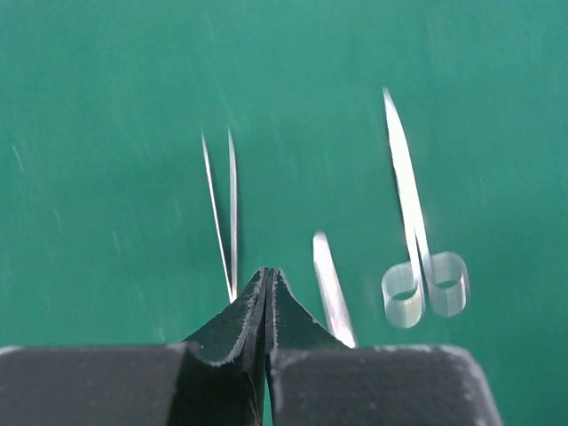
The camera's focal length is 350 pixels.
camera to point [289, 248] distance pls Depth: 216 millimetres.
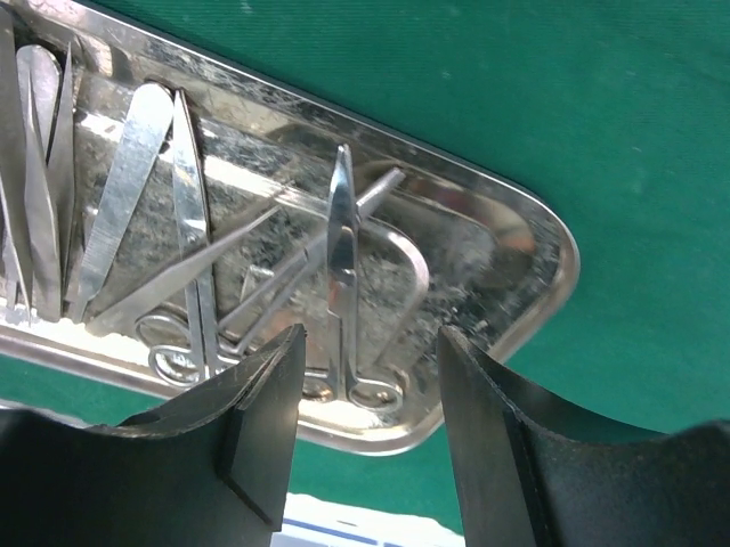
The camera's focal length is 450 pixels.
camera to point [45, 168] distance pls Depth: 145 millimetres.
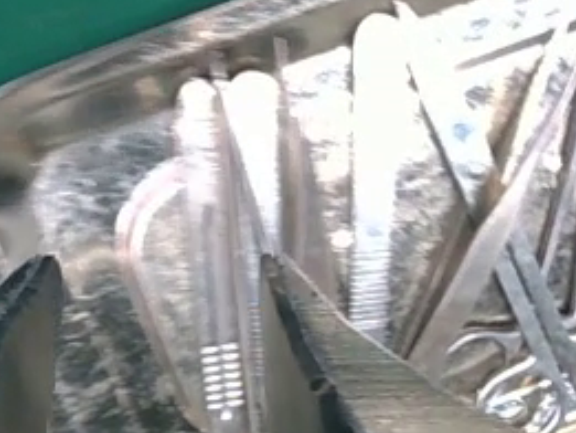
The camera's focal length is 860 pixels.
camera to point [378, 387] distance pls Depth: 92 millimetres.
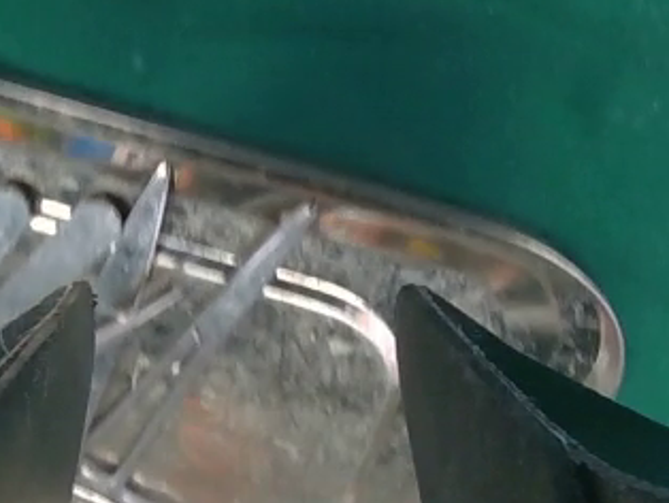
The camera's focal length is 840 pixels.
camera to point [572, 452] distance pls Depth: 78 millimetres.
